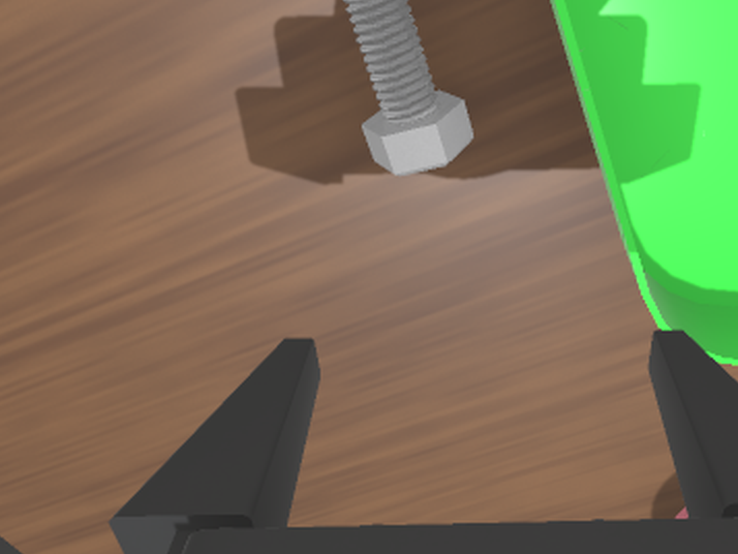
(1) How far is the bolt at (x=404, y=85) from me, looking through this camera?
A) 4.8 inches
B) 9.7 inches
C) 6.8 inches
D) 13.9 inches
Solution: C
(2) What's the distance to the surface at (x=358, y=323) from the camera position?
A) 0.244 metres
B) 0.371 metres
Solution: A
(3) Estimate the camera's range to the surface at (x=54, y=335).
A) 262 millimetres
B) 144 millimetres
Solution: A
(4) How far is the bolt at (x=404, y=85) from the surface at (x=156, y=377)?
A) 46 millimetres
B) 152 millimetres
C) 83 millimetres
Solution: B
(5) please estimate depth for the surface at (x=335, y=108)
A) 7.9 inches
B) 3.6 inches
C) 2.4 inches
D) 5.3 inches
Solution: A
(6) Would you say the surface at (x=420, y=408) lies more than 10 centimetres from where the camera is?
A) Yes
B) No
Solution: A
